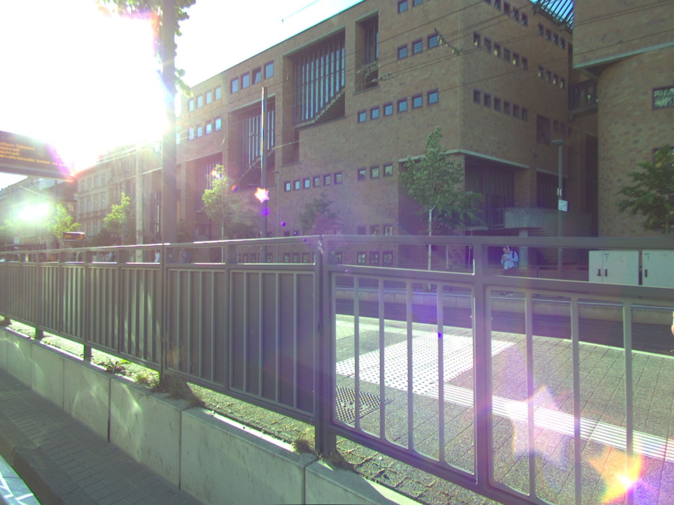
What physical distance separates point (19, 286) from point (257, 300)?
935 centimetres

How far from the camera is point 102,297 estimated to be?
3445 millimetres

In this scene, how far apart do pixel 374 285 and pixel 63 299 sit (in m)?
13.7

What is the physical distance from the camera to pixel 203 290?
19.5 m

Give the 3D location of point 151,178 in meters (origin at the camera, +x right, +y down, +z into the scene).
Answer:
(-24.48, -9.52, 54.68)

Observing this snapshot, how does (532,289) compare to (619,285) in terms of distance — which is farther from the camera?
(532,289)

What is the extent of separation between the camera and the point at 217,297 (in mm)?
15819

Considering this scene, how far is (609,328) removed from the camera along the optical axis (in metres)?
8.49

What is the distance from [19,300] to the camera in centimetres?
513

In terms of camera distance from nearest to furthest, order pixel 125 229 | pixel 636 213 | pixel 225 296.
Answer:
pixel 225 296 → pixel 636 213 → pixel 125 229

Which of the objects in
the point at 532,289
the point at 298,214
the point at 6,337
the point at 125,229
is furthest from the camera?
the point at 298,214

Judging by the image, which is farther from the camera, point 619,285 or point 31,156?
point 619,285

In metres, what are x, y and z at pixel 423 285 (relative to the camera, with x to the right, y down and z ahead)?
(3.20, 1.19, 15.77)

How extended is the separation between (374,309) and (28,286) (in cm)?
846

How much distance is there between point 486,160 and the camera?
1175 inches

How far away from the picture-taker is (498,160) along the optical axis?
30.3 metres

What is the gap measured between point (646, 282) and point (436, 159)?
6.77 metres

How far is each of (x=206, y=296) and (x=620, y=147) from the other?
24727 mm

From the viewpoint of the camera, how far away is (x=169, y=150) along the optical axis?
307cm

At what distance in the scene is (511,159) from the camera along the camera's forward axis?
31.4m

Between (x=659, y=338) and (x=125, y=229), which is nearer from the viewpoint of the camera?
(x=659, y=338)

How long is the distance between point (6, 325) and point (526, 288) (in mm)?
13208

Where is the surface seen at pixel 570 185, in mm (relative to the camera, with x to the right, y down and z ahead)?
(21011, -5894, 38630)
